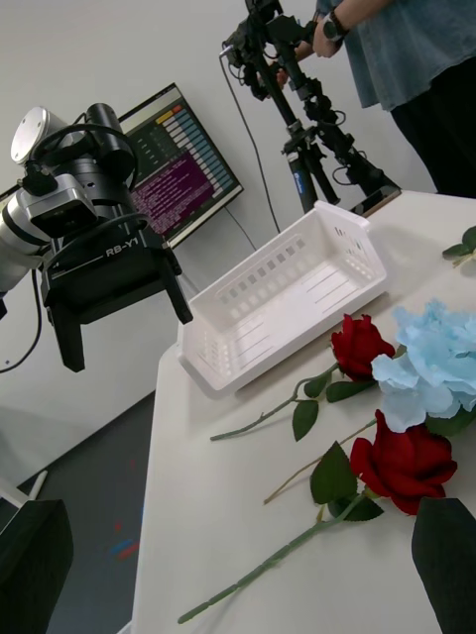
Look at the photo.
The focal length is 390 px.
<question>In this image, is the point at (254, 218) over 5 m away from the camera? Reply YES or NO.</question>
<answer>NO.</answer>
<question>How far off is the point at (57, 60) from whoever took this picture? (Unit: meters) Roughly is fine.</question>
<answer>I'd estimate 1.84 m.</answer>
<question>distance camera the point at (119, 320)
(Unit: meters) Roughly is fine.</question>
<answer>The camera is 2.46 m from the point at (119, 320).</answer>
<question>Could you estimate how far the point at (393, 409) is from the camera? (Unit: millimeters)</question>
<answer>Maybe 338 mm.</answer>
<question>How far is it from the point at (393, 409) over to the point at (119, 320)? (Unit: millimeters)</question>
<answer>roughly 2294 mm</answer>
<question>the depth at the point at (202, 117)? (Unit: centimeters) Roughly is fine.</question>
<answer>It's 207 cm away.</answer>
